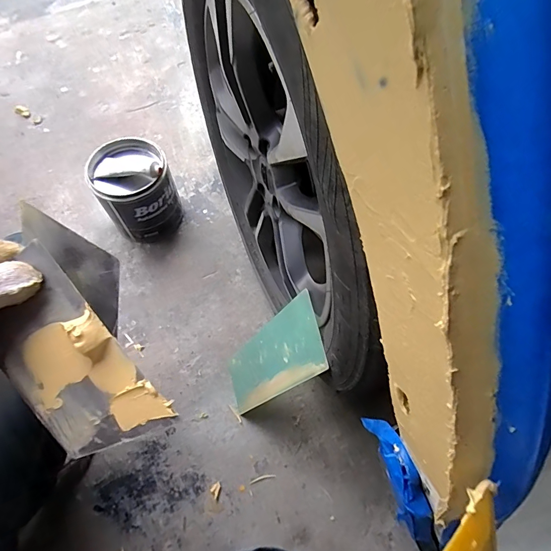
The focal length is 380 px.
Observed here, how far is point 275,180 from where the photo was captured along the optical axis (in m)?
0.475

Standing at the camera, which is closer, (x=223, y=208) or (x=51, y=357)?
(x=51, y=357)

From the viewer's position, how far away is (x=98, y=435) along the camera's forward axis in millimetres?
240

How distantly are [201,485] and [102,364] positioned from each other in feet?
1.646

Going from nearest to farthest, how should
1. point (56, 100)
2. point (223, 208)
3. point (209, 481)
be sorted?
point (209, 481)
point (223, 208)
point (56, 100)

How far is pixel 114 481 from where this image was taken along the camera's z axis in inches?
25.22

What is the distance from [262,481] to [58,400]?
498 millimetres

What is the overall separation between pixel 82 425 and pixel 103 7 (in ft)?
4.164

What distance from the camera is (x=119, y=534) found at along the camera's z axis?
0.610 metres

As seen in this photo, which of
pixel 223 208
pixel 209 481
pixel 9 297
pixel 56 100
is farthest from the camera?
pixel 56 100

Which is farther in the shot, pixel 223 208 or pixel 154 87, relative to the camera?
pixel 154 87

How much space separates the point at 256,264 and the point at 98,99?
659 mm

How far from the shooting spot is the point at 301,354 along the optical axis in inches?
19.13

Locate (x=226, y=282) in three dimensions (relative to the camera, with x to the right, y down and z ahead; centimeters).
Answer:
(-10.1, 1.4, 80.4)

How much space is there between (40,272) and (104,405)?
91 mm

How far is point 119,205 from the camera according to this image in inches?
28.38

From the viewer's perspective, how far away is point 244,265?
82.2cm

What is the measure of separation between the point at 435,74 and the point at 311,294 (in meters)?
0.394

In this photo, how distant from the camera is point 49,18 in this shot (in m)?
1.083

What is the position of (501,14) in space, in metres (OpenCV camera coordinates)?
(0.047, -0.055, 0.080)

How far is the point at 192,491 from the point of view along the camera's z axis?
0.639m

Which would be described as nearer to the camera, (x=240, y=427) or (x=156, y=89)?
(x=240, y=427)

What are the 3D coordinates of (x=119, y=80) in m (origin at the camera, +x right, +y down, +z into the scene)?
(-0.415, -0.516, 1.021)
